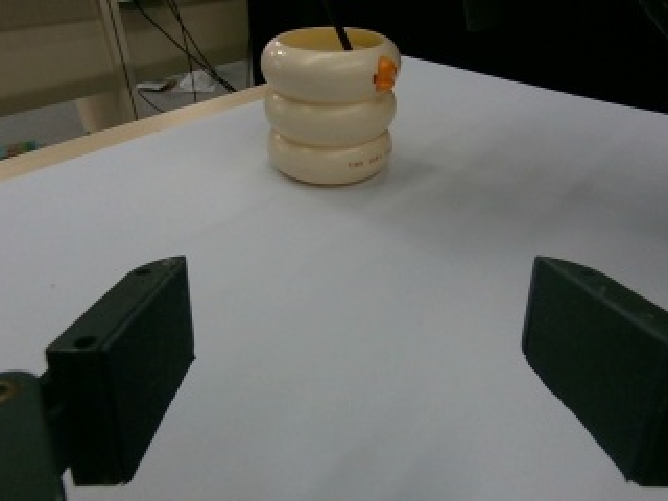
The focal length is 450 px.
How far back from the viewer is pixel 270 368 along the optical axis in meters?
0.218

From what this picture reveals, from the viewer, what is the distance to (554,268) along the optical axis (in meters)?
0.094

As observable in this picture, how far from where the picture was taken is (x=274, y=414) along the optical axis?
0.198m

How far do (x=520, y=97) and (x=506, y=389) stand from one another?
438 mm

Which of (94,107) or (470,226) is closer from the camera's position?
(470,226)

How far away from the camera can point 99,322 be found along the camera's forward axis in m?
0.070

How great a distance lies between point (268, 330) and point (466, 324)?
106mm

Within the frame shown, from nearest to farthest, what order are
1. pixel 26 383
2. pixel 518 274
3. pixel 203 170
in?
pixel 26 383 → pixel 518 274 → pixel 203 170

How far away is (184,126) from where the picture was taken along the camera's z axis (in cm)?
45.8

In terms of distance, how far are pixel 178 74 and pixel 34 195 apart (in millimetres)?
1539

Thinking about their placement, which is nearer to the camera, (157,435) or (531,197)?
(157,435)

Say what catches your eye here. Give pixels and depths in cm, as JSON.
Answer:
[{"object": "cup", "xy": [332, 107], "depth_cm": 31.6}]

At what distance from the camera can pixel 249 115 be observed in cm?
48.7

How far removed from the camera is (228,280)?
0.882 feet

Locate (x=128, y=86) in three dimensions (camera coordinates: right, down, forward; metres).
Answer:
(-0.739, -0.589, 1.600)

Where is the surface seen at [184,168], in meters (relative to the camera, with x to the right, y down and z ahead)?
(-0.128, -0.071, 0.384)

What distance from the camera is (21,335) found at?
0.229m

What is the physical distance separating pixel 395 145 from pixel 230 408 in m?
0.301
